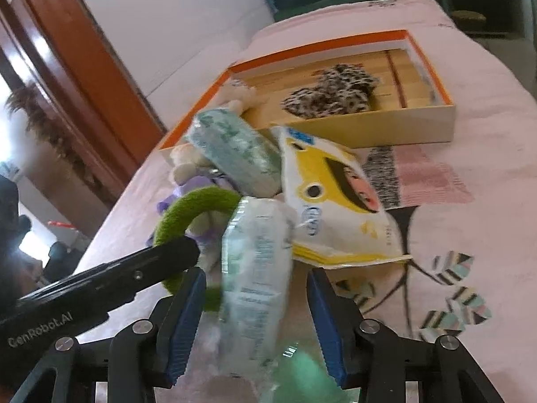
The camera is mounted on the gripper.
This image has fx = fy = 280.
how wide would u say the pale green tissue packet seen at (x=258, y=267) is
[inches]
1.1 in
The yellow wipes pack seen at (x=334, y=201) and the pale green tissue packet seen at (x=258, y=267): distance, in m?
0.060 m
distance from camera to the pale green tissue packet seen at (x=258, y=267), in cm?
10.5 cm
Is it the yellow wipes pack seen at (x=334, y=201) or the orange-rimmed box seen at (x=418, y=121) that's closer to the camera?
the yellow wipes pack
